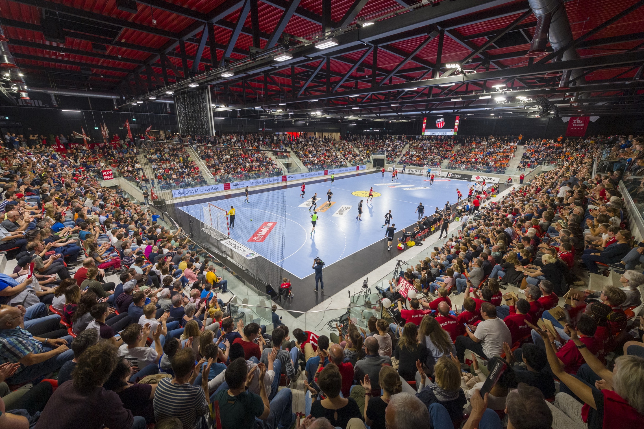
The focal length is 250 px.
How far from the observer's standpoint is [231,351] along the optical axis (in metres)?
3.29

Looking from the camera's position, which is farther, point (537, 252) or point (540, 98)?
point (540, 98)

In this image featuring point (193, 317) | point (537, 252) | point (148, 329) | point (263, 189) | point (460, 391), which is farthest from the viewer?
point (263, 189)

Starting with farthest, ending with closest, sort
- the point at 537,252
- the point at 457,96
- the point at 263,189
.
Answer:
1. the point at 263,189
2. the point at 457,96
3. the point at 537,252

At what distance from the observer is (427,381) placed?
2.76 m

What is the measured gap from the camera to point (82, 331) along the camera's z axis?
2.61 meters

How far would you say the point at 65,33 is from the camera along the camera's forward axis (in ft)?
26.3

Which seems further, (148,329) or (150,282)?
(150,282)

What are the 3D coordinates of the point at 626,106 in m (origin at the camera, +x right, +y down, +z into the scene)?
(21.11, -7.49, 17.50)

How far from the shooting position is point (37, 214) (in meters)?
7.03

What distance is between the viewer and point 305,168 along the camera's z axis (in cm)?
3353

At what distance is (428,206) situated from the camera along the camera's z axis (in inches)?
876

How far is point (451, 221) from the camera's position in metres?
17.2

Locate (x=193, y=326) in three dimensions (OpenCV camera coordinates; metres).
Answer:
(-1.87, 1.64, 3.68)

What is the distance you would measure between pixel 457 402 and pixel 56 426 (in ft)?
10.5

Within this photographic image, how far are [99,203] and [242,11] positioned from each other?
10.5 meters

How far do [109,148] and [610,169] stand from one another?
1378 inches

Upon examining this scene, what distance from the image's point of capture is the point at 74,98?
21859mm

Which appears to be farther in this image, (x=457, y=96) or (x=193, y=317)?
(x=457, y=96)

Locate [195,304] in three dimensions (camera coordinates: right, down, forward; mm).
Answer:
(-2632, 1875, 5242)

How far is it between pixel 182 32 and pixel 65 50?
589 cm

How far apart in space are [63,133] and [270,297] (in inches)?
1050

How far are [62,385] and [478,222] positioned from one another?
14.5 m
